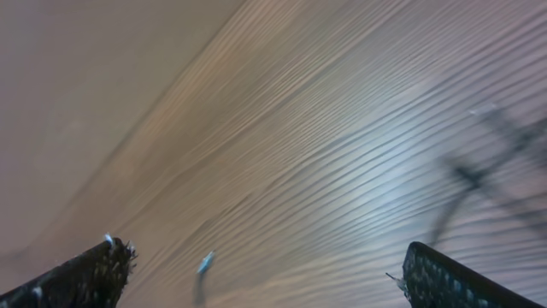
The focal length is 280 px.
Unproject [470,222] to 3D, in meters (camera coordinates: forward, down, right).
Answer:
(0.261, 0.066, 0.189)

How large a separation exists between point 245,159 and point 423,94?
0.807 ft

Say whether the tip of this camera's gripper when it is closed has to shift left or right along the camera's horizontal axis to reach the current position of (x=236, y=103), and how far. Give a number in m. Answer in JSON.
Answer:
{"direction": "left", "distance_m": 0.054}

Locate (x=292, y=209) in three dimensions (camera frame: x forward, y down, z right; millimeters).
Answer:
(372, 76, 29)

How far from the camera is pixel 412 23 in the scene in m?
0.288

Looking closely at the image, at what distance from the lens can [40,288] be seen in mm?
61

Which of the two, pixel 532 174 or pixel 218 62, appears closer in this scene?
pixel 532 174

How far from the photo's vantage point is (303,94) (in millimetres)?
361

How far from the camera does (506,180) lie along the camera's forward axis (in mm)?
246

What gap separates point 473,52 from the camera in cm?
25.9

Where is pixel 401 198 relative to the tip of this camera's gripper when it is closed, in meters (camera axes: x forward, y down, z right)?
(0.201, 0.014, 0.139)

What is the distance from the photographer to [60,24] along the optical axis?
13.22 inches

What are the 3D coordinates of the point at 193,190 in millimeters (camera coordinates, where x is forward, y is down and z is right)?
(485, 66, -136)

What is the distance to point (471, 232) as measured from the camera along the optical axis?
0.260m

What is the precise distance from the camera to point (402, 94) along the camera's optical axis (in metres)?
0.294

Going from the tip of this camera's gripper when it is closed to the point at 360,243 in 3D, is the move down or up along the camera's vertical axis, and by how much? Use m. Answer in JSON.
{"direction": "down", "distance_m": 0.070}

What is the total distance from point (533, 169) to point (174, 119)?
495 mm

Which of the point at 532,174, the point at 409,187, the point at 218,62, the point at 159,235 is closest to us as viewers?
the point at 532,174

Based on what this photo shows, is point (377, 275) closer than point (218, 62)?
Yes

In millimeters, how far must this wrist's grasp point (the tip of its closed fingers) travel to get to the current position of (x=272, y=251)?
315

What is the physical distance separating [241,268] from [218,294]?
75 millimetres

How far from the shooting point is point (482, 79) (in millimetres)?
255

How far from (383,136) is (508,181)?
0.379ft

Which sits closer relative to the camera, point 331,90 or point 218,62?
point 331,90

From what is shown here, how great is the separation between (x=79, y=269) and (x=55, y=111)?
51.0 cm

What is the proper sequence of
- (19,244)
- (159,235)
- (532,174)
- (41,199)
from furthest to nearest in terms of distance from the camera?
(19,244) > (41,199) > (159,235) > (532,174)

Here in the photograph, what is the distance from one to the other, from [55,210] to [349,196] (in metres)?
0.872
